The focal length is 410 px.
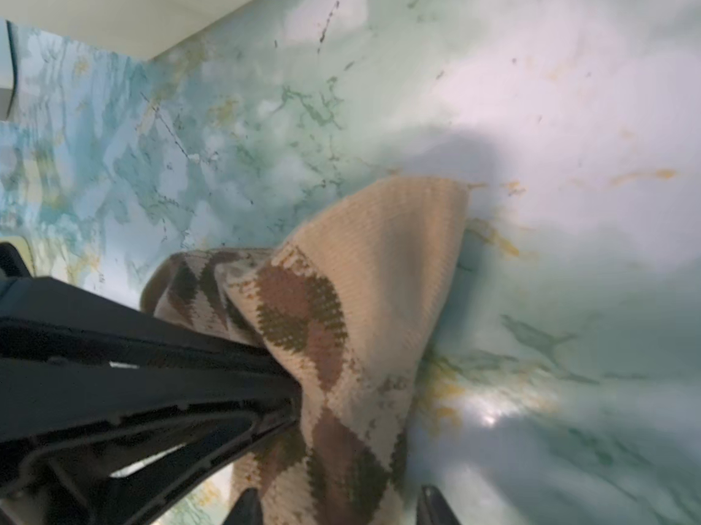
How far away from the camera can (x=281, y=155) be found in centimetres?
14.9

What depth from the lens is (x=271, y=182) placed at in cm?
15.3

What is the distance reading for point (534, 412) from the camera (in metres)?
0.097

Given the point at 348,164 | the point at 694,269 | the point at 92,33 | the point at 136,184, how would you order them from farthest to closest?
the point at 136,184
the point at 92,33
the point at 348,164
the point at 694,269

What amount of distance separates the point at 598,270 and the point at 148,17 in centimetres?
18.1

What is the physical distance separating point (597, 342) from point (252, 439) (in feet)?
0.298

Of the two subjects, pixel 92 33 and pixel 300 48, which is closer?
pixel 300 48

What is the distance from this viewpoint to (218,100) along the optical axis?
173mm

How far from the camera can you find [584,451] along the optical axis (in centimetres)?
9.0

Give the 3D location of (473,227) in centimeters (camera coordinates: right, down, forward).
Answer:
(3.1, -0.8, 10.4)

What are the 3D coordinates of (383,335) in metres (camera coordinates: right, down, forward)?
(0.007, 0.015, 0.091)

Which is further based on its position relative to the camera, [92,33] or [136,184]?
[136,184]

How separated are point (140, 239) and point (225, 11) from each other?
127 mm

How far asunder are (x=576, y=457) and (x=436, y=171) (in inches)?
2.79

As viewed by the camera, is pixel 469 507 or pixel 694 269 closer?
pixel 694 269

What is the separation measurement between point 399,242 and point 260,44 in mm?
106

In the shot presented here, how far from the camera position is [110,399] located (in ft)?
0.300

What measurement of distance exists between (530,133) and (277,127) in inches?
3.46

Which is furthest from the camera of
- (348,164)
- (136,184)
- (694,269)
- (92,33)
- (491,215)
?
(136,184)

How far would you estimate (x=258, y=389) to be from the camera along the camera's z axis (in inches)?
4.27

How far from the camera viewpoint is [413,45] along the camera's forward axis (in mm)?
113

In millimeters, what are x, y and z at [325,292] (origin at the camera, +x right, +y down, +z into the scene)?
(-6, 7, 94)

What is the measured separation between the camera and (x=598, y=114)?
8.7 cm
